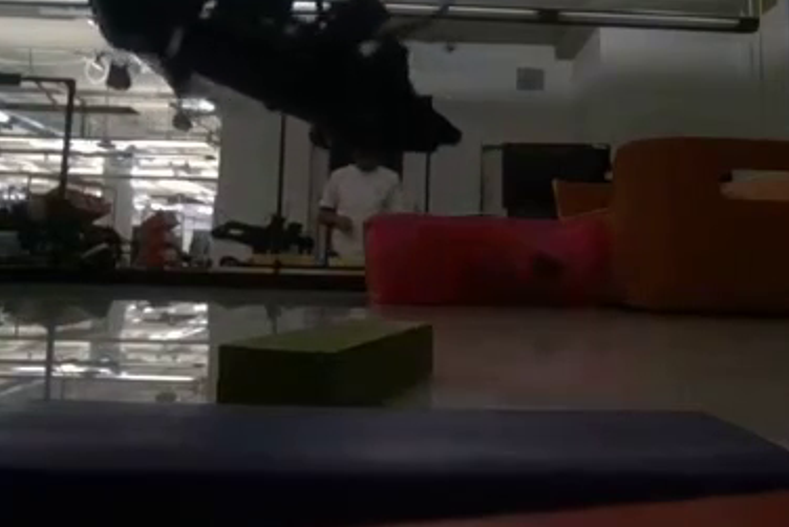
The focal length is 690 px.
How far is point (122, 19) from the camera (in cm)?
45.4
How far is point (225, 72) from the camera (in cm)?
49.3
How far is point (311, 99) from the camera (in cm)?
50.8
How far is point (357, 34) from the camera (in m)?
0.52
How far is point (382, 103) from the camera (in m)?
0.45
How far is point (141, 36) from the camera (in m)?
0.46
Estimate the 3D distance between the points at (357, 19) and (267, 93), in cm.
8.8
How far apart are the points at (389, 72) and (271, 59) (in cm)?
9.6
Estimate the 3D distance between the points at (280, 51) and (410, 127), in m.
0.11
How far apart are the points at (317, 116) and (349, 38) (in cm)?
6.3
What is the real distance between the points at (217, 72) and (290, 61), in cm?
5.3
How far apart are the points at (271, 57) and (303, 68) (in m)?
0.03
